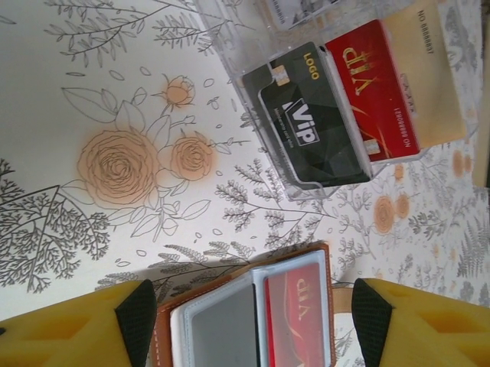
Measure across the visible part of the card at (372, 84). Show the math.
Physical size ~ 8.5 cm
Opposite edges: (352, 31), (401, 156)
Size in pixels = sqrt((401 - 352)**2 + (156 - 31)**2) = 134 px
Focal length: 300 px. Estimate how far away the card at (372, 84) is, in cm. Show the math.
Depth = focal length * physical size / size in pixels = 300 * 8.5 / 134 = 19.0 cm
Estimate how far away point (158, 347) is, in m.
0.147
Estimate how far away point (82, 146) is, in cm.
14.3
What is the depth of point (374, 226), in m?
0.296
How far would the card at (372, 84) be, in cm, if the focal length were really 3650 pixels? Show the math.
Depth = focal length * physical size / size in pixels = 3650 * 8.5 / 134 = 231.5 cm
